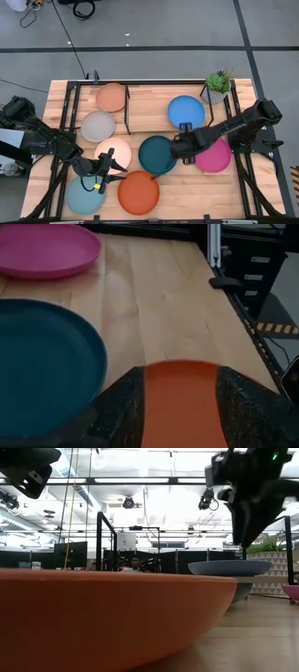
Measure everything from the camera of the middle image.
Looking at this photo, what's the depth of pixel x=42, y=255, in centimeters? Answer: 49.9 cm
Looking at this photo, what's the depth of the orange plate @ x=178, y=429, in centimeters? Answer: 27.9 cm
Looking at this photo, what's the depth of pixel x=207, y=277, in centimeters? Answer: 53.4 cm
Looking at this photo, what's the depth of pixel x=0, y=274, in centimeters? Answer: 44.8 cm
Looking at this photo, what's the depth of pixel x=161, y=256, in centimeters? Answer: 57.5 cm
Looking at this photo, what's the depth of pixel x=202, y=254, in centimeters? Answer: 60.5 cm
